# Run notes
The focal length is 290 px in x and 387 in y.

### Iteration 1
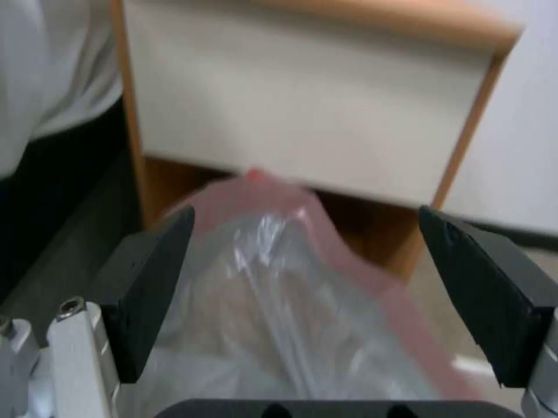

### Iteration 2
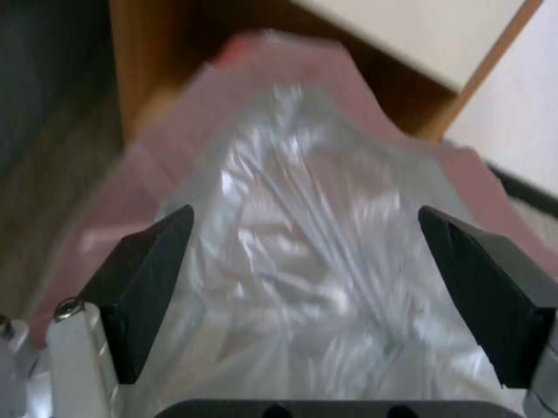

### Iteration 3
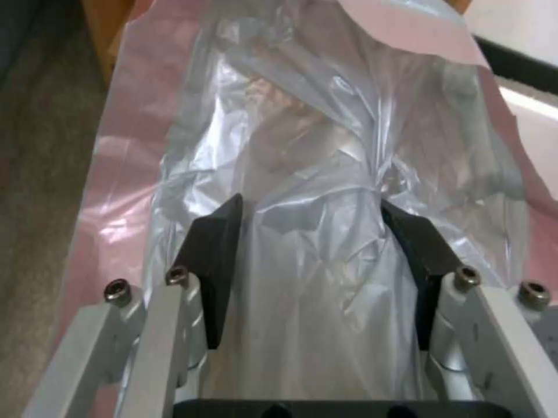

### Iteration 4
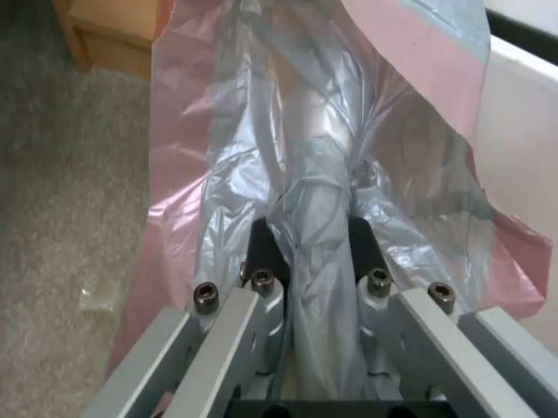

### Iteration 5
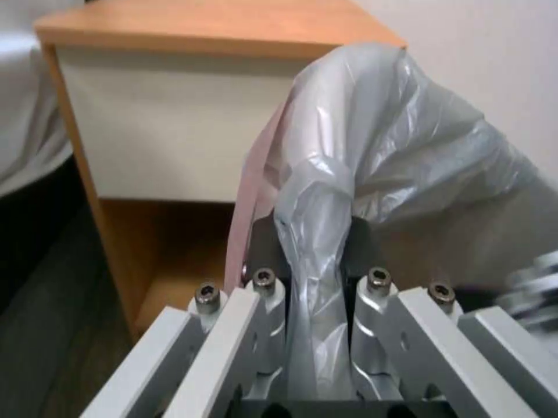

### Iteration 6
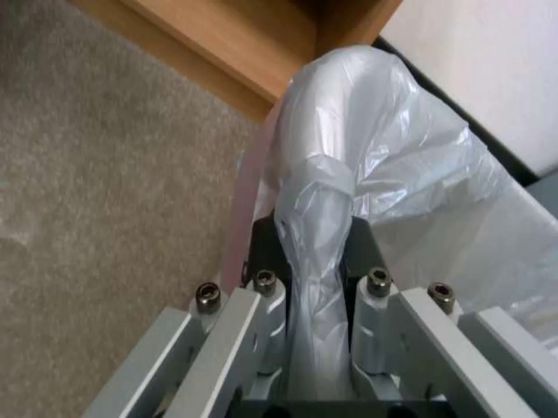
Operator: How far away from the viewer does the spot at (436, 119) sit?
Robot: around 14.0 centimetres
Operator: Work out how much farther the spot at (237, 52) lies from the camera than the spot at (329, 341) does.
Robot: around 31.9 centimetres
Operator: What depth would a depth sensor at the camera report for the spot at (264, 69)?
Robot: around 43.0 centimetres
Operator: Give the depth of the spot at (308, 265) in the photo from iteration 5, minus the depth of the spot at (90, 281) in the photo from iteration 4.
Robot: -22.0 centimetres
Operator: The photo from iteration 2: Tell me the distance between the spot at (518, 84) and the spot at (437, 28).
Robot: around 50.8 centimetres
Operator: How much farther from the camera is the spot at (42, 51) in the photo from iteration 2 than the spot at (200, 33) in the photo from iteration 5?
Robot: 10.2 centimetres
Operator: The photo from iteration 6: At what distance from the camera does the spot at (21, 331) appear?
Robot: around 27.7 centimetres
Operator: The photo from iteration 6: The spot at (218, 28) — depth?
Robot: around 41.2 centimetres
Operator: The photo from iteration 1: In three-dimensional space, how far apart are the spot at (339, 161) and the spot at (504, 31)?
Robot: around 17.3 centimetres
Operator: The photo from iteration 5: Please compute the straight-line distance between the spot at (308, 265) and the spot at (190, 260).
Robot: around 55.9 centimetres
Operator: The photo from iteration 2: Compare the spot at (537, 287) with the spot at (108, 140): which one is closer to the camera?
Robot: the spot at (537, 287)
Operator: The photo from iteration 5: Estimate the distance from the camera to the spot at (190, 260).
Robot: around 61.5 centimetres
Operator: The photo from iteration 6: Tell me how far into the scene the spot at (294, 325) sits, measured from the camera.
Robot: around 10.0 centimetres
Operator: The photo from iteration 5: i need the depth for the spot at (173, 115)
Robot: around 33.1 centimetres
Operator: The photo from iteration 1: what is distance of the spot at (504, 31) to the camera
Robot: around 24.9 centimetres
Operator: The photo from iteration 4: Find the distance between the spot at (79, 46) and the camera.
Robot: around 35.9 centimetres
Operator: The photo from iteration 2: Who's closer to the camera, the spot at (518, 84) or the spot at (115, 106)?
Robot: the spot at (115, 106)
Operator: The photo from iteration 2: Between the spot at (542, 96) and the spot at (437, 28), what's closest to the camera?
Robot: the spot at (437, 28)
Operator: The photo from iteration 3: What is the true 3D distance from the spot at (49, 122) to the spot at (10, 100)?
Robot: around 5.0 centimetres
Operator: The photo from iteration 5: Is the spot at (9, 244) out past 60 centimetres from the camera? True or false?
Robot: false
